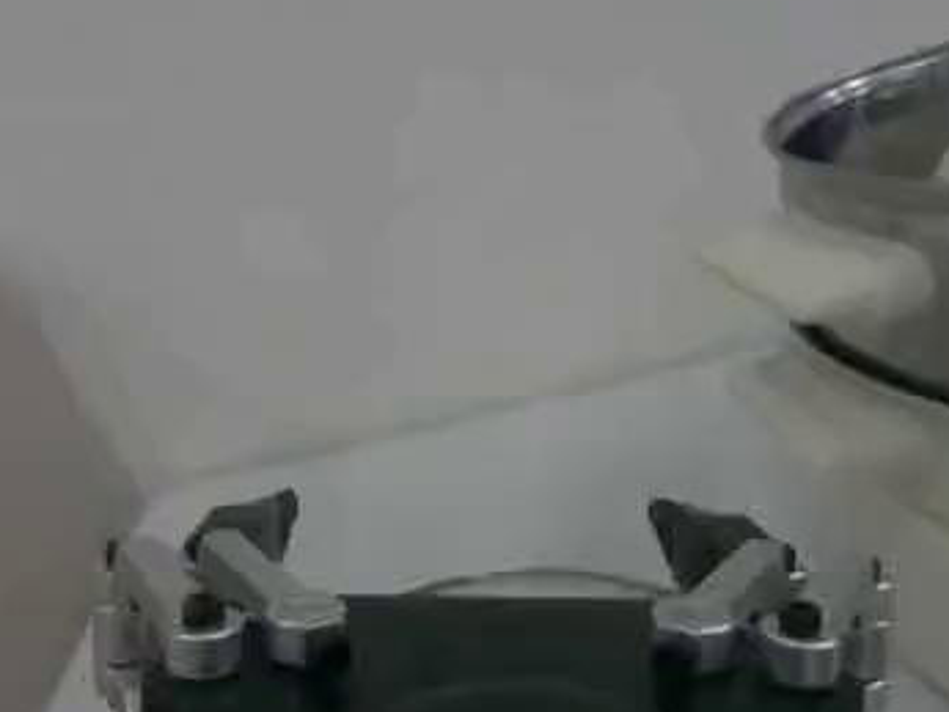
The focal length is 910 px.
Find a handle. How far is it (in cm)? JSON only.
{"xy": [818, 273], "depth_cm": 30.3}
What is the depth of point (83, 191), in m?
0.640
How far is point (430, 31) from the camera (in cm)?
61.0
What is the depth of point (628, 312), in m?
0.672
